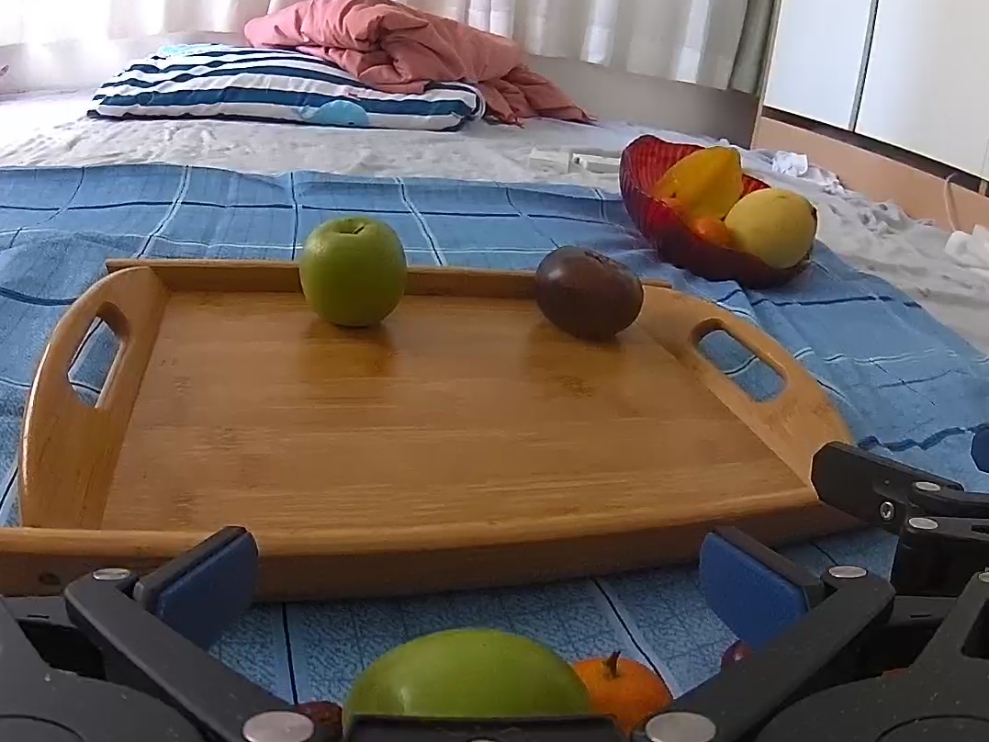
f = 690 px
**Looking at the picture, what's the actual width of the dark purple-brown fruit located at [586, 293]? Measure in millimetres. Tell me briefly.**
Close to 64 millimeters.

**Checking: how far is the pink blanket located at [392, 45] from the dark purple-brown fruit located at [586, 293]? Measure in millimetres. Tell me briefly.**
Roughly 916 millimeters.

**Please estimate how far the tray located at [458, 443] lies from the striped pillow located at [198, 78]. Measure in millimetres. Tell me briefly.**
1059 millimeters

